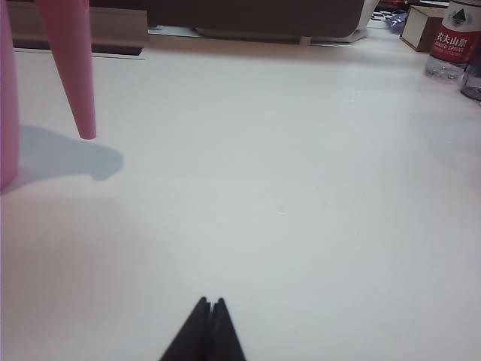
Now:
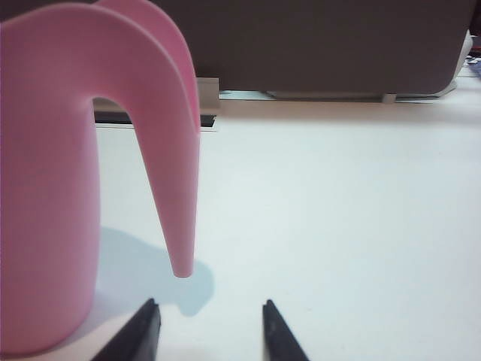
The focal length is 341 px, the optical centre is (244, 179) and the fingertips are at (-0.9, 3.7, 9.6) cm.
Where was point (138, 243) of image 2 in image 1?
[57, 135]
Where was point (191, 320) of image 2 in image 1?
[101, 182]
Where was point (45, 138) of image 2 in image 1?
out of view
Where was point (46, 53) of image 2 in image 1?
out of view
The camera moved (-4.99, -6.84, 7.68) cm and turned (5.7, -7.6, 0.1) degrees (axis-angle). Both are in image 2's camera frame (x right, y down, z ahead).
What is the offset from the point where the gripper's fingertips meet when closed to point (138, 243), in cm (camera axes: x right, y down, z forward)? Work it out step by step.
Same point in image 1: (57, 135)
Lens distortion: small
Without the rotation = (57, 135) rotated by (-5.7, 7.6, -0.1) degrees = (113, 171)
Disparity in y = 171 - 243 = -72 px
Pixels from centre = 171 - 179 = -8 px
Depth = (focal length * move down - pixels from centre * move ahead) / disparity = (341 * (-6.84) - (-8) * 7.68) / (-72) = (-2332.44 - (-61.44)) / (-72) = -2271 / (-72) = 31.5 cm
Right of the camera = (x - centre x) * depth / focal length = (138 - 244) * 31.5 / 341 = -9.8 cm
Down from the camera = (y - centre y) * depth / focal length = (243 - 179) * 31.5 / 341 = 5.9 cm
From the fingertips = (right, down, depth) - fingertips = (-9.8, 5.9, 31.5) - (-0.9, 3.7, 9.6) = (-8.9, 2.2, 21.9) cm
Would the fingertips close on that exact spot? no
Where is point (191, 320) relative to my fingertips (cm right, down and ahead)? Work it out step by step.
Same point in image 1: (101, 182)
Lens distortion: small
Without the rotation = (101, 182) rotated by (-5.7, 7.6, -0.1) degrees = (151, 215)
Disparity in y = 215 - 320 = -105 px
Pixels from centre = 215 - 179 = 36 px
Depth = (focal length * move down - pixels from centre * move ahead) / disparity = (341 * (-6.84) - 36 * 7.68) / (-105) = (-2332.44 - 276.48) / (-105) = -2608.92 / (-105) = 24.8 cm
Right of the camera = (x - centre x) * depth / focal length = (191 - 244) * 24.8 / 341 = -3.9 cm
Down from the camera = (y - centre y) * depth / focal length = (320 - 179) * 24.8 / 341 = 10.3 cm
From the fingertips = (right, down, depth) - fingertips = (-3.9, 10.3, 24.8) - (-0.9, 3.7, 9.6) = (-3.0, 6.6, 15.2) cm
Would the fingertips close on that exact spot? no
